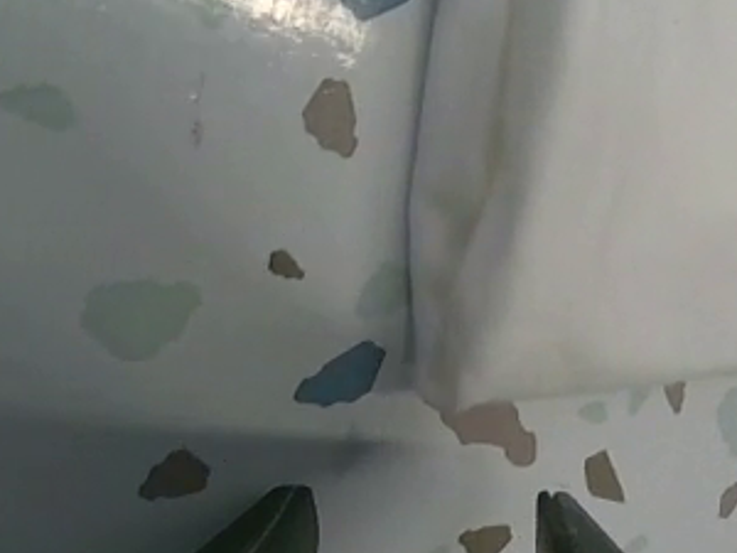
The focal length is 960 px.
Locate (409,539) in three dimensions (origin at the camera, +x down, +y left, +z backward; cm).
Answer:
(4.7, -0.7, -16.7)

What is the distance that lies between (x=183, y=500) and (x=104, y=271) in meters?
0.037

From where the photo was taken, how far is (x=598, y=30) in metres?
0.142

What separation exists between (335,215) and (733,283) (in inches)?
3.34

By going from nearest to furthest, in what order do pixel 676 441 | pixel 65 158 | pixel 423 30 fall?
1. pixel 65 158
2. pixel 423 30
3. pixel 676 441

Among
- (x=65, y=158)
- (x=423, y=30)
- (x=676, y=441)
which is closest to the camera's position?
(x=65, y=158)

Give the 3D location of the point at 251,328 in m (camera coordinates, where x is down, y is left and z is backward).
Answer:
(0.008, 0.016, -0.139)

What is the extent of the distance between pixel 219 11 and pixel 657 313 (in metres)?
0.091

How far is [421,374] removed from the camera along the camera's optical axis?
6.10 inches

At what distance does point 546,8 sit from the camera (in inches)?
5.53

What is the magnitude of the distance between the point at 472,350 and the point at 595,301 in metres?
0.024

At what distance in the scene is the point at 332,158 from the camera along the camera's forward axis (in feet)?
0.455

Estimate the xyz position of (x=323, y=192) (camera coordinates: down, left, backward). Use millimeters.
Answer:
(-12, 6, -140)

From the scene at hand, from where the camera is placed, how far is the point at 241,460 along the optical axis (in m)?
0.144

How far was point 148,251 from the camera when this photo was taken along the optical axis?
128 mm

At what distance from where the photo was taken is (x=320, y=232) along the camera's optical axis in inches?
5.55

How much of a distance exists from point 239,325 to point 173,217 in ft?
0.061

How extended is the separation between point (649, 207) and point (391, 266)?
0.149 ft

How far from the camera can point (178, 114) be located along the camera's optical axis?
12.6 centimetres

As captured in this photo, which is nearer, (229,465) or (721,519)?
(229,465)

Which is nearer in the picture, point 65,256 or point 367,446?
point 65,256

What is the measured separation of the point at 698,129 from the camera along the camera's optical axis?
0.160 m

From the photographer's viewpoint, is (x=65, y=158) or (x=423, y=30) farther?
(x=423, y=30)
